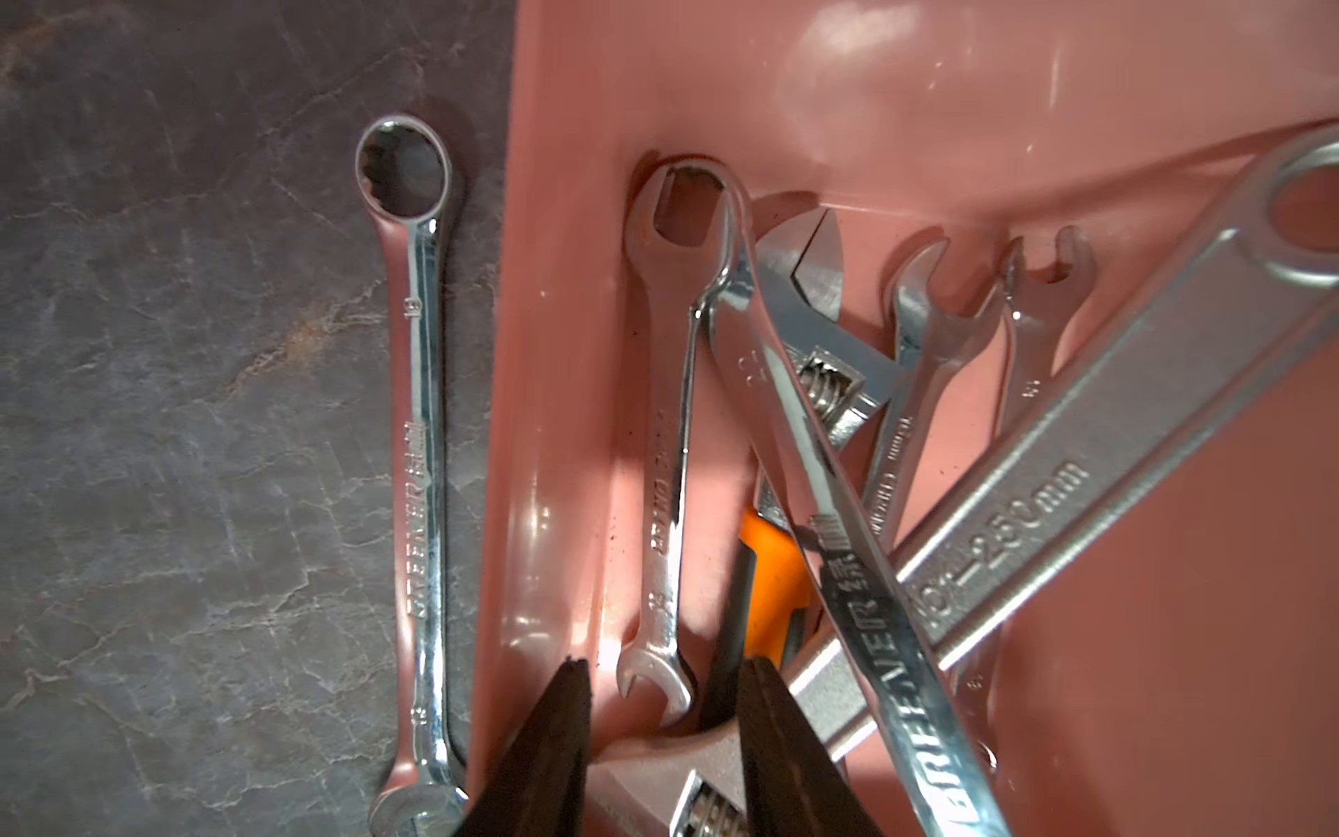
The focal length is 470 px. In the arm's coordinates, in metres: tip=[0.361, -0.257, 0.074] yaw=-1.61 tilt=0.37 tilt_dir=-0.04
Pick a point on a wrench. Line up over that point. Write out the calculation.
Wrench: at (402, 167)
Spot straight below the gripper: (663, 572)
Error right in the picture ≈ -0.081 m
Error up in the picture ≈ 0.116 m
Picture right, in the arm's axes = (cos(yaw), sin(yaw)) = (cos(-1.61), sin(-1.61)) = (-0.039, -0.999)
Picture up, in the arm's axes = (-sin(yaw), cos(yaw)) = (0.999, -0.039)
Move = error right * picture right + error up * picture up = -0.081 * (-0.039, -0.999) + 0.116 * (0.999, -0.039) = (0.119, 0.076) m
New position = tip + move = (0.361, -0.257) + (0.119, 0.076) = (0.480, -0.181) m
Distance to move = sqrt(0.119^2 + 0.076^2) = 0.141 m
Lined up already (within 0.02 m)? 0.141 >= 0.02, so no
